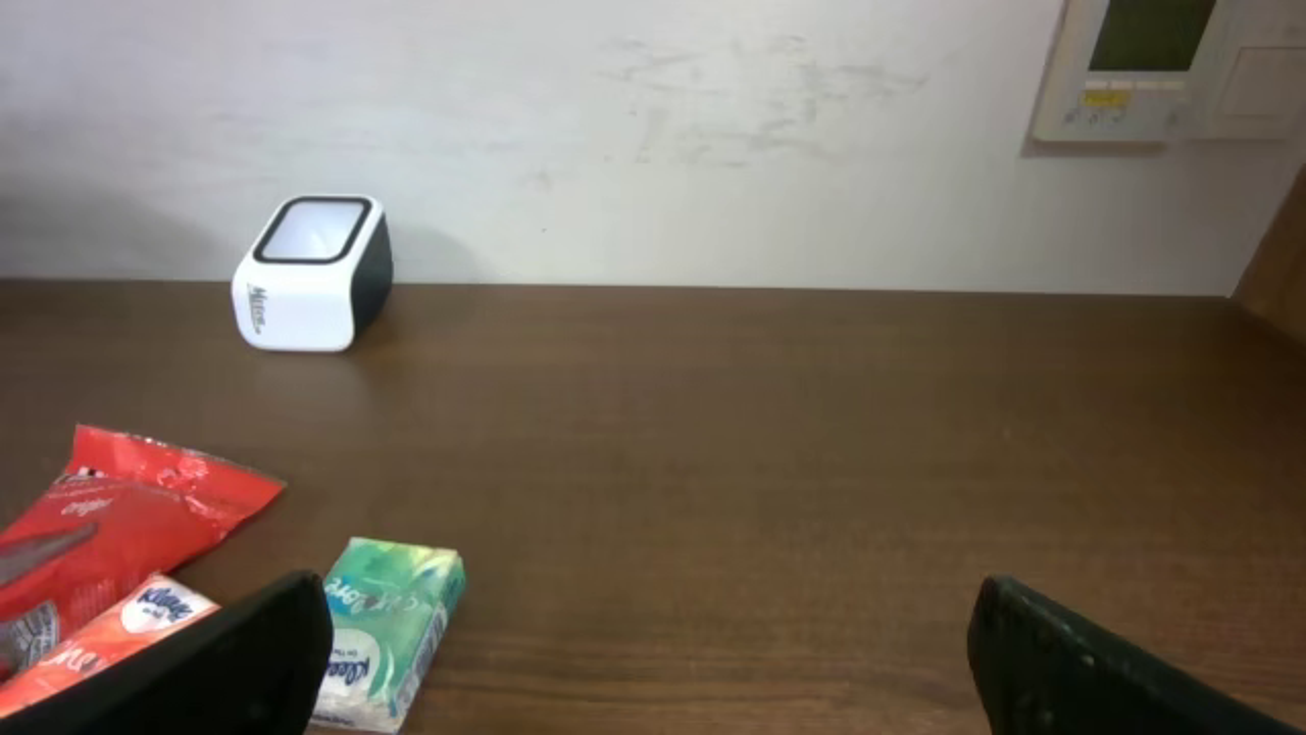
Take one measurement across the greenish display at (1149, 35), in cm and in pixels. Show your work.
Physical size ~ 8.4 cm
Opposite edges: (1098, 35), (1202, 35)
Size in pixels = 1202 - 1098 = 104 px
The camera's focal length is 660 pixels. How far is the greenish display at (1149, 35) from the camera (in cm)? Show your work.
Depth = focal length * physical size / size in pixels = 660 * 8.4 / 104 = 53.3 cm
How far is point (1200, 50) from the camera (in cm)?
53.5
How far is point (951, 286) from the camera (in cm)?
64.2
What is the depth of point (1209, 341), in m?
0.557
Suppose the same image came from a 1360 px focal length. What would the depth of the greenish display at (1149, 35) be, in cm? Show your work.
Depth = focal length * physical size / size in pixels = 1360 * 8.4 / 104 = 109.8 cm
